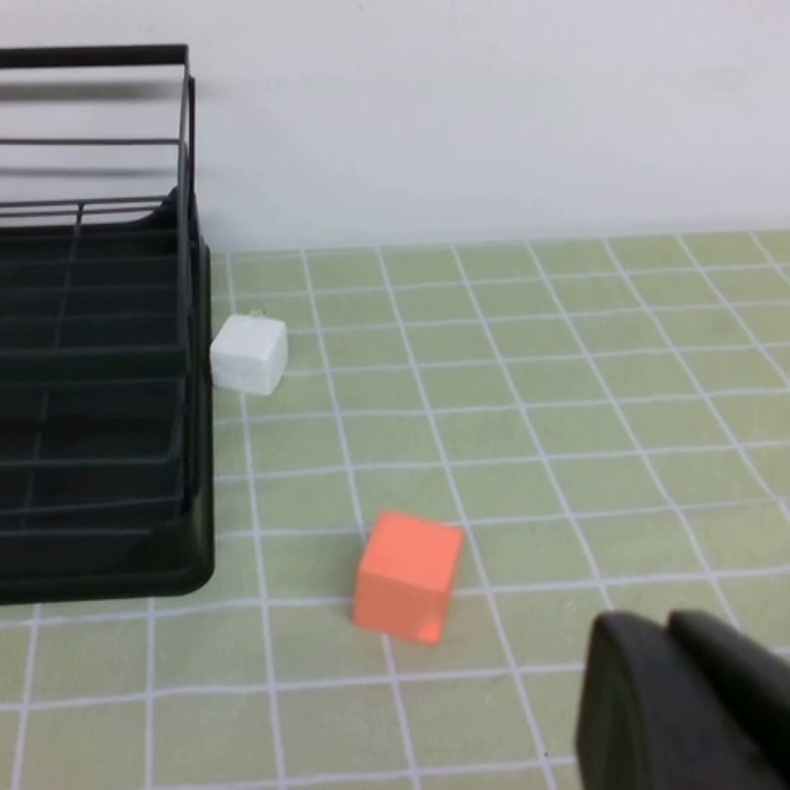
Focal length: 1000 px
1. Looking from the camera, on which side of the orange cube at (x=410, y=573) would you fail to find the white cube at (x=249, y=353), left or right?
Right
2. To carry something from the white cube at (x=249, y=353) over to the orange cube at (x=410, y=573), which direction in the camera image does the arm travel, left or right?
Right
